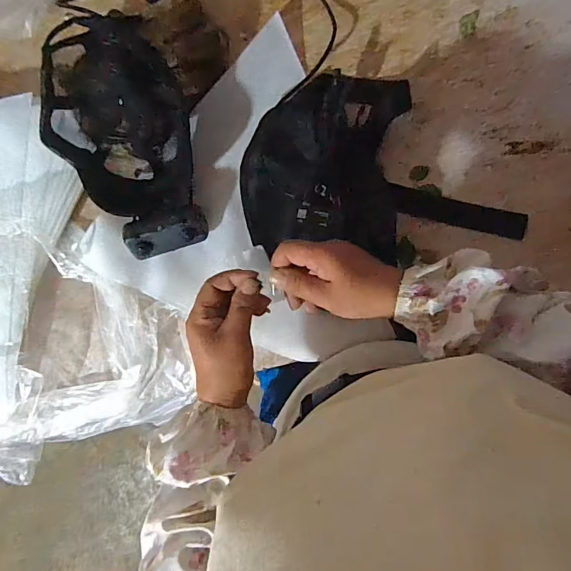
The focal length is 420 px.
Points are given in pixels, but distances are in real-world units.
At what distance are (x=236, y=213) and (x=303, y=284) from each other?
215mm

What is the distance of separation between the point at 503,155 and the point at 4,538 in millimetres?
1918

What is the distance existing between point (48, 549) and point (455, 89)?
6.180ft

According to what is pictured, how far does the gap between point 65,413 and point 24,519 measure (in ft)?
4.283

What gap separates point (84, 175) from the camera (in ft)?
1.703

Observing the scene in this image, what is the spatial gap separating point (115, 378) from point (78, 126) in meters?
0.341

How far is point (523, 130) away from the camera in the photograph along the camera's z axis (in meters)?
0.534

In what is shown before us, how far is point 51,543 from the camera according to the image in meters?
1.525

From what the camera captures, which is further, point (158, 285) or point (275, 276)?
point (158, 285)

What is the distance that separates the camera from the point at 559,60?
0.529 meters

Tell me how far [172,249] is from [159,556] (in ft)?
1.095

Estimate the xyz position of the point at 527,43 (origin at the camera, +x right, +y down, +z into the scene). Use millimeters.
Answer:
(306, -305, 535)

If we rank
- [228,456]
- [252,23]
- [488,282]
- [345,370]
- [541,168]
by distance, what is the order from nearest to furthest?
1. [488,282]
2. [228,456]
3. [345,370]
4. [541,168]
5. [252,23]

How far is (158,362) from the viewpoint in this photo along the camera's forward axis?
22.16 inches

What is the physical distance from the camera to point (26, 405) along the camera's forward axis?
566 millimetres

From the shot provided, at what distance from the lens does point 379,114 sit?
20.52 inches

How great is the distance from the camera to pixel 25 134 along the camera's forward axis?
1.856 ft

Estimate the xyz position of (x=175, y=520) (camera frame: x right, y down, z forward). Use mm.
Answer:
(-91, 194, 351)

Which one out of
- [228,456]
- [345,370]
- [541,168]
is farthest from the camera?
[541,168]

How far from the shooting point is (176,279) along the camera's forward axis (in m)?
0.558

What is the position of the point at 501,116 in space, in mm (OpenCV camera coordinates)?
(274, -215, 537)

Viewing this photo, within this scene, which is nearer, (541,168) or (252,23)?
(541,168)

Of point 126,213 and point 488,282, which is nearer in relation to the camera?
point 488,282
